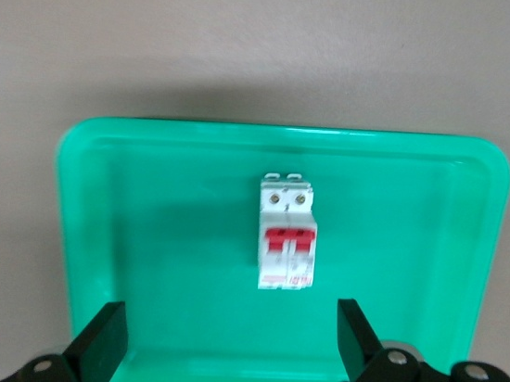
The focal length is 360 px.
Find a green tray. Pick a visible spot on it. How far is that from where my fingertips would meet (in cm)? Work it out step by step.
Where the fingertips would meet: at (231, 306), depth ≈ 16.4 cm
Green tray: at (133, 231), depth ≈ 30.0 cm
Ahead = object depth − fingertip depth = 30.0 − 16.4 = 13.6 cm
Right of the fingertips ≈ -9.1 cm
Down from the fingertips ≈ -1.3 cm
Straight-line distance = √(ahead² + right² + down²) = √(13.6² + (-9.1)² + (-1.3)²) = 16.4 cm
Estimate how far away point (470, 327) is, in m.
0.295
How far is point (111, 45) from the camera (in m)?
0.263
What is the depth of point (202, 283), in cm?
31.3
